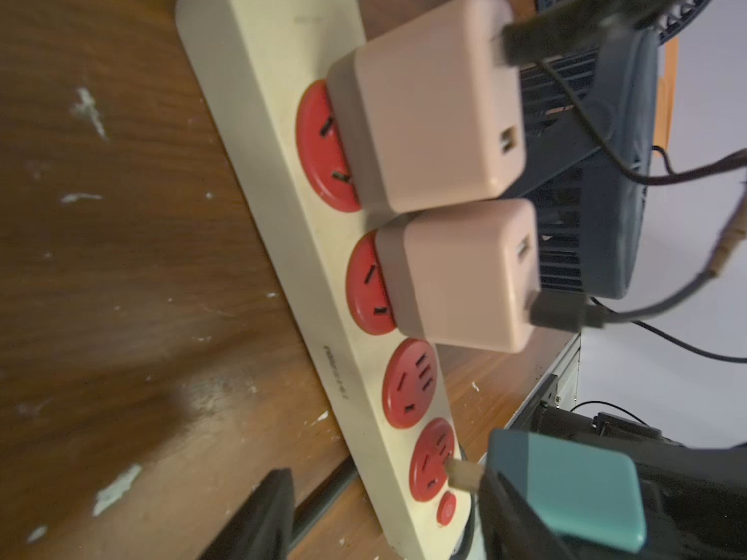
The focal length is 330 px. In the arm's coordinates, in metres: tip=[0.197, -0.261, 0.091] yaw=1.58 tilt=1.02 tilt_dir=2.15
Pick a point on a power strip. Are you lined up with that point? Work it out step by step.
Power strip: at (262, 46)
Going straight down, the gripper lands at: (255, 426)
Error right in the picture ≈ -0.024 m (measured parallel to the ground, though from here the point appears right of the landing spot)
Error up in the picture ≈ 0.110 m
Picture right, in the arm's axes = (cos(yaw), sin(yaw)) = (cos(1.58), sin(1.58)) = (-0.009, 1.000)
Picture up, in the arm's axes = (-sin(yaw), cos(yaw)) = (-1.000, -0.009)
Move = error right * picture right + error up * picture up = -0.024 * (-0.009, 1.000) + 0.110 * (-1.000, -0.009) = (-0.110, -0.025) m
Target = tip + move = (0.197, -0.261) + (-0.110, -0.025) = (0.087, -0.286) m
Distance to move = sqrt((-0.110)^2 + (-0.025)^2) = 0.113 m
Lined up (within 0.02 m)? 0.113 >= 0.02, so no
